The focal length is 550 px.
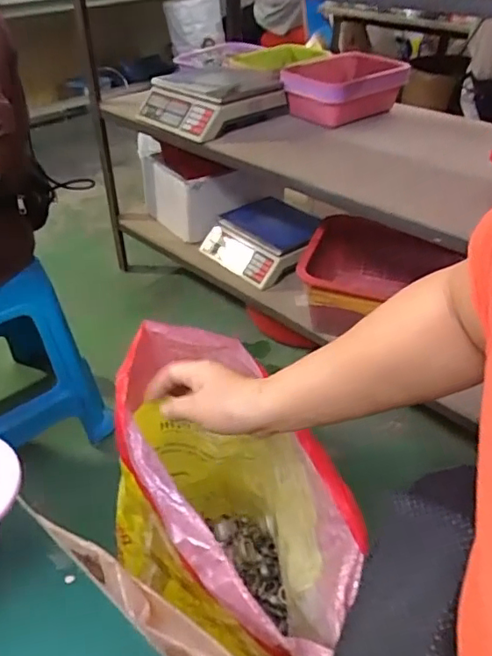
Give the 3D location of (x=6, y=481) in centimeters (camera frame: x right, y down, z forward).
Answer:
(-13.8, 8.8, 32.0)

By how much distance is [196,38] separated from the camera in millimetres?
2233

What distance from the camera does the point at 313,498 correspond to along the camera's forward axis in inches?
25.49

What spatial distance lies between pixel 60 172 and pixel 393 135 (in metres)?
1.718

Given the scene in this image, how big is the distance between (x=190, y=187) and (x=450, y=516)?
4.189ft

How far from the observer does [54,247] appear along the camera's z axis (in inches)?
74.62

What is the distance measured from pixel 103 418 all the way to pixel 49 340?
250 millimetres

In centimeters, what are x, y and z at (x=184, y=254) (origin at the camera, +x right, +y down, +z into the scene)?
(-19.1, -22.8, 169.8)

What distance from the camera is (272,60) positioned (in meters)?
1.422

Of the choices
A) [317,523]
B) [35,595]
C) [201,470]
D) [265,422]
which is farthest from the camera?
[201,470]

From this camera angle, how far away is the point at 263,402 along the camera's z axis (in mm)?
459

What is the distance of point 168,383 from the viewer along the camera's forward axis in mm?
532

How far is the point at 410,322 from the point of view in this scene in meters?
0.414

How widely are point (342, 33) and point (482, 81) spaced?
29.24 inches

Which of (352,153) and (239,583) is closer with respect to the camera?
(239,583)

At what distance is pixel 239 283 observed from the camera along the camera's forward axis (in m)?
1.491

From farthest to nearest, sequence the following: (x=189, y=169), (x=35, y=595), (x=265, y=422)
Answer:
(x=189, y=169)
(x=265, y=422)
(x=35, y=595)

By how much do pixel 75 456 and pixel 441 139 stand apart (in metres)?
1.123

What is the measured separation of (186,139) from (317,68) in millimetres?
357

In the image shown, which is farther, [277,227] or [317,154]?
[277,227]

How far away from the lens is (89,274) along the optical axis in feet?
6.028

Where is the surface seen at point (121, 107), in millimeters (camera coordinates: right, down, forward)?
(-343, -606, 1475)

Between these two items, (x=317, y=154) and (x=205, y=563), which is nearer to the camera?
(x=205, y=563)
